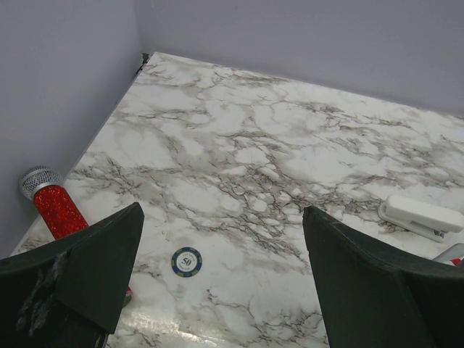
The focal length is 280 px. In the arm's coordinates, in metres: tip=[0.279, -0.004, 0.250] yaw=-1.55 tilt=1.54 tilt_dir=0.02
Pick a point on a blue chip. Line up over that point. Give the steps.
Blue chip: at (185, 261)
Going straight down, the gripper lands at: (205, 316)
Gap right in the picture: about -0.030 m
Gap up in the picture: about 0.066 m
Picture right, in the arm's axes = (cos(yaw), sin(yaw)) = (cos(-1.55), sin(-1.55)) = (0.021, -1.000)
Picture up, in the arm's axes = (-sin(yaw), cos(yaw)) = (1.000, 0.021)
Move = gap right * picture right + gap up * picture up = -0.030 * (0.021, -1.000) + 0.066 * (1.000, 0.021) = (0.065, 0.031) m
New position = tip + move = (0.279, -0.004) + (0.065, 0.031) = (0.344, 0.027) m
Length of the move = sqrt(0.065^2 + 0.031^2) = 0.072 m
Lined up before the move (within 0.02 m)? 0.072 >= 0.02, so no
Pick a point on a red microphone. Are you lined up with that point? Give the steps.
Red microphone: at (40, 185)
Going straight down, the gripper lands at: (205, 316)
Gap right in the picture: about -0.225 m
Gap up in the picture: about 0.143 m
Picture right, in the arm's axes = (cos(yaw), sin(yaw)) = (cos(-1.55), sin(-1.55)) = (0.021, -1.000)
Picture up, in the arm's axes = (-sin(yaw), cos(yaw)) = (1.000, 0.021)
Move = gap right * picture right + gap up * picture up = -0.225 * (0.021, -1.000) + 0.143 * (1.000, 0.021) = (0.138, 0.228) m
New position = tip + move = (0.279, -0.004) + (0.138, 0.228) = (0.417, 0.224) m
Length of the move = sqrt(0.138^2 + 0.228^2) = 0.267 m
Lined up (within 0.02 m)? 0.267 >= 0.02, so no
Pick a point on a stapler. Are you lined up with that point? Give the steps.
Stapler: at (424, 219)
Going straight down, the gripper lands at: (205, 316)
Gap right in the picture: about 0.305 m
Gap up in the picture: about 0.126 m
Picture right, in the arm's axes = (cos(yaw), sin(yaw)) = (cos(-1.55), sin(-1.55)) = (0.021, -1.000)
Picture up, in the arm's axes = (-sin(yaw), cos(yaw)) = (1.000, 0.021)
Move = gap right * picture right + gap up * picture up = 0.305 * (0.021, -1.000) + 0.126 * (1.000, 0.021) = (0.132, -0.302) m
New position = tip + move = (0.279, -0.004) + (0.132, -0.302) = (0.411, -0.306) m
Length of the move = sqrt(0.132^2 + (-0.302)^2) = 0.330 m
Lined up (within 0.02 m)? 0.330 >= 0.02, so no
